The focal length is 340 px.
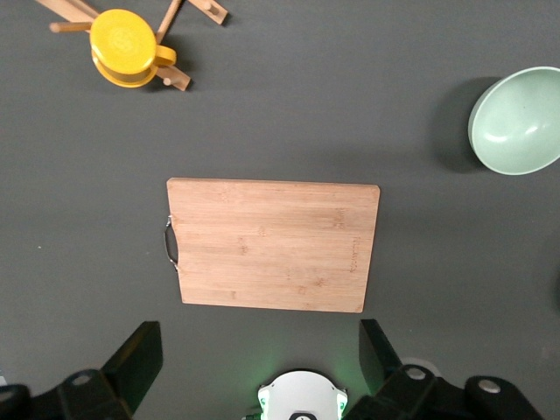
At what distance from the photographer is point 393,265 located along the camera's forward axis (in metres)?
0.58

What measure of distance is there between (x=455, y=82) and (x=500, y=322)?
1.437 feet

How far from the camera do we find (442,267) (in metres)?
0.57

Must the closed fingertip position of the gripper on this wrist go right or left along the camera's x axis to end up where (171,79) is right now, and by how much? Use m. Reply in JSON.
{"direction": "left", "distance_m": 0.138}

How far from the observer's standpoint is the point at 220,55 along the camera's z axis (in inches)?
18.28

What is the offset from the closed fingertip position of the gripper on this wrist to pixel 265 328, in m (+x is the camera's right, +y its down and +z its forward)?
(-0.022, 0.158, 0.486)

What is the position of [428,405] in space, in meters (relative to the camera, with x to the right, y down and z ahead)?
(0.041, 0.054, 0.094)

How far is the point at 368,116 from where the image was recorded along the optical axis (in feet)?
1.59

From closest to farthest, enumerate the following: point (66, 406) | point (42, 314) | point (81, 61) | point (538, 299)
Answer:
1. point (66, 406)
2. point (81, 61)
3. point (538, 299)
4. point (42, 314)

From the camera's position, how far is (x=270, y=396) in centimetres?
67.9

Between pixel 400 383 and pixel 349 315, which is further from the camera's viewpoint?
pixel 349 315

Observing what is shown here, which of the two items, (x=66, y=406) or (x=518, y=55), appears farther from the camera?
(x=518, y=55)

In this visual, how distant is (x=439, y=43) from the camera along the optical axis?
0.44 meters

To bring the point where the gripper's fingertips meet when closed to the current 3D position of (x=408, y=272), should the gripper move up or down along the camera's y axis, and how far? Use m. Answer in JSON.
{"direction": "down", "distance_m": 0.039}

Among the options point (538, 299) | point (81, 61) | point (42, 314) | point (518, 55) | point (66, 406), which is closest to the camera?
point (66, 406)

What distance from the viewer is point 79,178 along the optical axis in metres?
0.55

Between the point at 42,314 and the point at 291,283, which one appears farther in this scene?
the point at 42,314

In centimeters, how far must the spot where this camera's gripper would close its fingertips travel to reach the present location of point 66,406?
8.7

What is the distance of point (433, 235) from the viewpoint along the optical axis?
55.3cm

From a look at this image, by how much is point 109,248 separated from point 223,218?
0.22 meters

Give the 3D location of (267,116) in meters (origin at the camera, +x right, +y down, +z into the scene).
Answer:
(-0.022, -0.141, 0.493)

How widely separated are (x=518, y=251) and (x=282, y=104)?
0.45 m

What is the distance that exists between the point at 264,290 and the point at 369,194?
0.25 metres

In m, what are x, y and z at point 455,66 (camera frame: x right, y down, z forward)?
(0.233, -0.198, 0.453)

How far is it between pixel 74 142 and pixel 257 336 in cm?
46.6

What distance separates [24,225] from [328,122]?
55.2 cm

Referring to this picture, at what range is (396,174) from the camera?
51.6 cm
